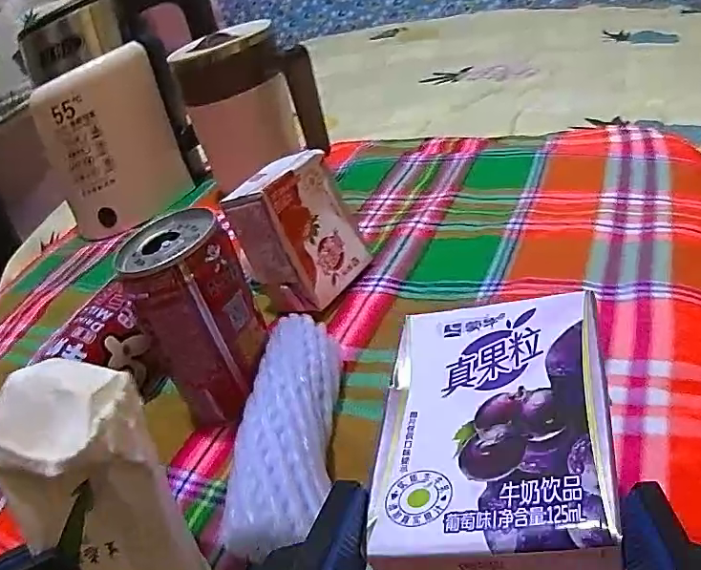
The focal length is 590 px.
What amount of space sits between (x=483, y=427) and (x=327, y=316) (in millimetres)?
193

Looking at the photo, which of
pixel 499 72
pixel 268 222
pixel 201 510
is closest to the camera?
pixel 201 510

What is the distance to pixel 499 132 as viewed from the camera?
69.1cm

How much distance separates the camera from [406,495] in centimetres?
11.4

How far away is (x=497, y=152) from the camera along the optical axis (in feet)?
1.39

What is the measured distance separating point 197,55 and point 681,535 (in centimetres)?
43.4

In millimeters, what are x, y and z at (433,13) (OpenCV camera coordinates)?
(177, -695, 1385)

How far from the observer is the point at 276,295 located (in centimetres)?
31.4

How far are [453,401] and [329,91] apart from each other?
1017 millimetres

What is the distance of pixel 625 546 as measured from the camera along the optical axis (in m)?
0.09

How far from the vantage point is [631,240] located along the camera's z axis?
11.45 inches

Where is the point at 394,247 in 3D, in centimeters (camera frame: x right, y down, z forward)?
(2.6, -2.2, 34.5)

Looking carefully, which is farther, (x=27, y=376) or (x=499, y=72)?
(x=499, y=72)

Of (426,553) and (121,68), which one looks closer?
(426,553)

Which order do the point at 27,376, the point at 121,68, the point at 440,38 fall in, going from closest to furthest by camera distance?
the point at 27,376 → the point at 121,68 → the point at 440,38

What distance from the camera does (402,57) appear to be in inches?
45.54

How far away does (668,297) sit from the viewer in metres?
0.24

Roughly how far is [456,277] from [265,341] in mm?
108

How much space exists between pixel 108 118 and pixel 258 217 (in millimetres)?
284

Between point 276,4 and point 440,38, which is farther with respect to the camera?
point 276,4

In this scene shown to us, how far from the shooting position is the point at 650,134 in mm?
407

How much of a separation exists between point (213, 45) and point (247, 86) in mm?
49

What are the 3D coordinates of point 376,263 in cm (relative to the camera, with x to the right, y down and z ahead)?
(1.5, -1.2, 33.6)
